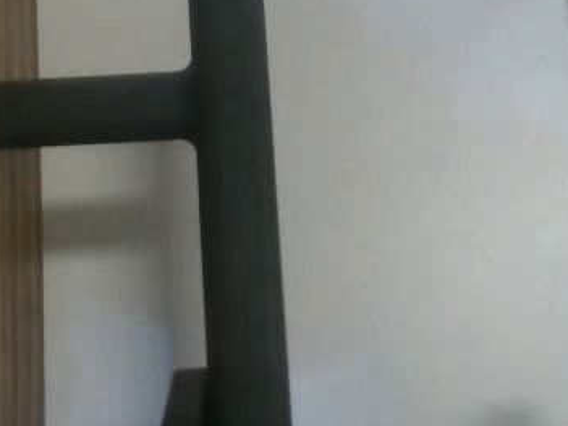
The range from the camera to the point at [538, 187] is 263 millimeters.
From the look of it, the point at [408, 300] is 256 millimeters from the camera.
The picture puts the point at [342, 379] at a depth of 250 millimeters.
The point at [143, 384] appears at a camera distance of 249 millimeters.
Taking depth into account, the point at [408, 300] and the point at [292, 78] are 68 millimeters apart.
A straight line from the point at [342, 379] to the point at [107, 251] would be 70 millimeters long.
